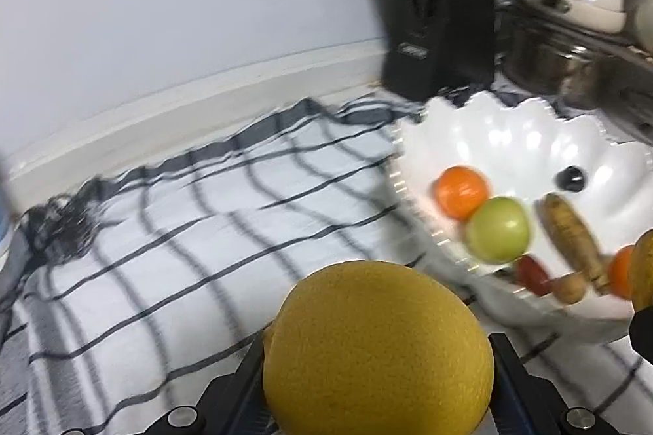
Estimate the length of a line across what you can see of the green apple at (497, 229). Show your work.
Real size ≈ 4.7 cm
Opposite edges: (476, 209), (523, 255)
Size in pixels = √((523 - 476)² + (255 - 209)²) = 66 px
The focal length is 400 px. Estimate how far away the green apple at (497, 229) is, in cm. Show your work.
Distance = focal length × real size / size in pixels = 400 × 4.7 / 66 = 28.5 cm
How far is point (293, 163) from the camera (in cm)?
38.3
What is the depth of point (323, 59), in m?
0.485
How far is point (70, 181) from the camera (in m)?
0.329
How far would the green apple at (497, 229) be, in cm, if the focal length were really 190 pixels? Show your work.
Distance = focal length × real size / size in pixels = 190 × 4.7 / 66 = 13.5 cm
